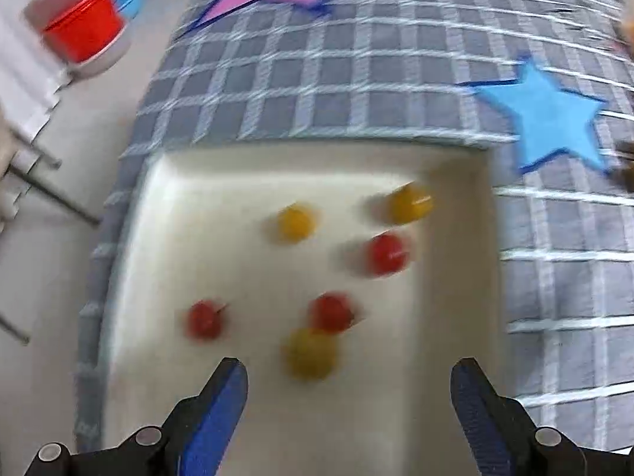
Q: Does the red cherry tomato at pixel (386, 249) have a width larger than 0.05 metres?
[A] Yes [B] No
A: B
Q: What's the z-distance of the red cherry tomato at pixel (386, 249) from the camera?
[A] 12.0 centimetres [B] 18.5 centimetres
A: B
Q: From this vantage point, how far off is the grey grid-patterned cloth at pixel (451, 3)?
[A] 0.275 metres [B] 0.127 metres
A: A
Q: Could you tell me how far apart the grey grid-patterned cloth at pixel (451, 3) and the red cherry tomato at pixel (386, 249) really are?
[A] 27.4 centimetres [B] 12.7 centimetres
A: A
